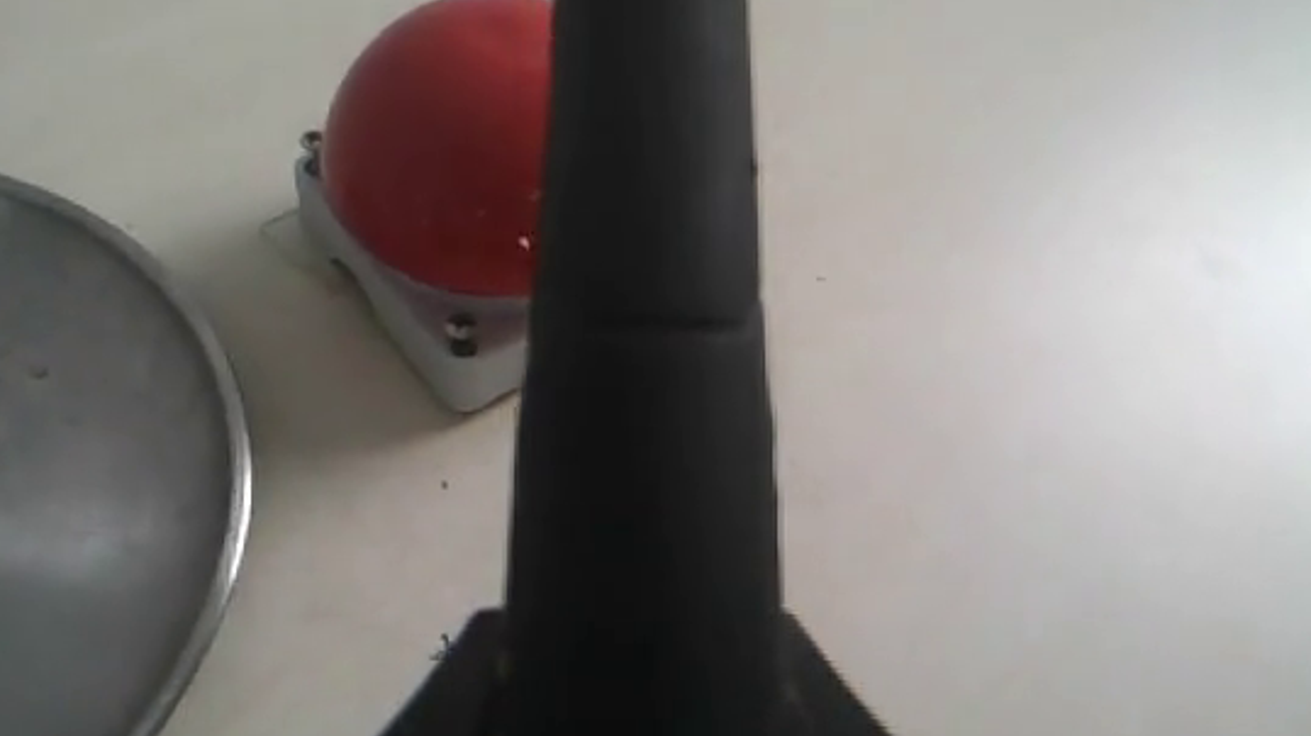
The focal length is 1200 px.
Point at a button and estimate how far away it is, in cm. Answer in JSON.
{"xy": [439, 145], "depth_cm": 27.9}
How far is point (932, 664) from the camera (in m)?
0.291
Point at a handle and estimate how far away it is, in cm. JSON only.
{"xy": [646, 327], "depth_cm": 8.6}
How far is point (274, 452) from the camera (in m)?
0.298
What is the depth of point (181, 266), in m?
0.327
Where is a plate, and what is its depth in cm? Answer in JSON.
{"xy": [23, 525], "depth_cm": 27.5}
